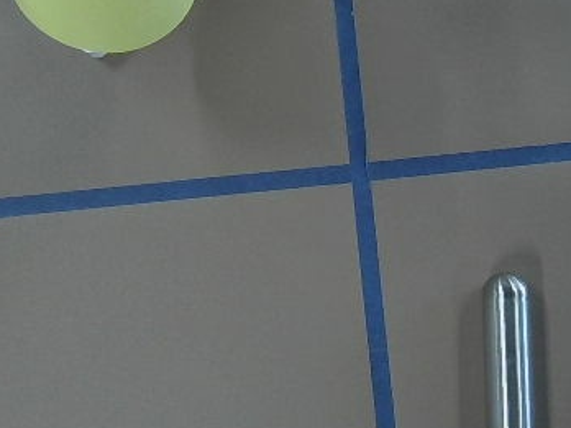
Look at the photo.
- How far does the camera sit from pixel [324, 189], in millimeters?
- 397 millimeters
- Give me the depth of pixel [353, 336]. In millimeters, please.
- 395 millimeters
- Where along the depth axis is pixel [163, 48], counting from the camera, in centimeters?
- 40.3 centimeters
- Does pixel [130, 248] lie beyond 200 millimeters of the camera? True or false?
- True
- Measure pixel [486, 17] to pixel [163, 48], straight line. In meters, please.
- 0.169 meters
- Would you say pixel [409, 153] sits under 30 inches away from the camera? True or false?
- True
